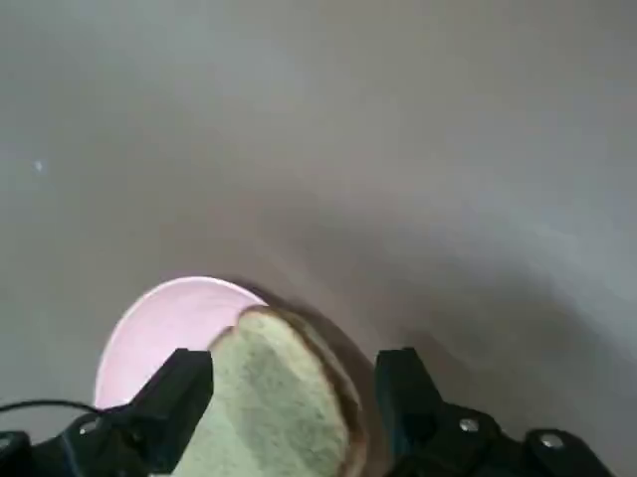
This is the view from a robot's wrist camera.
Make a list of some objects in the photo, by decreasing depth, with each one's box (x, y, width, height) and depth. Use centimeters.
1. pink plate: [94, 276, 171, 131]; 27.0 cm
2. bread slice: [173, 306, 193, 171]; 19.2 cm

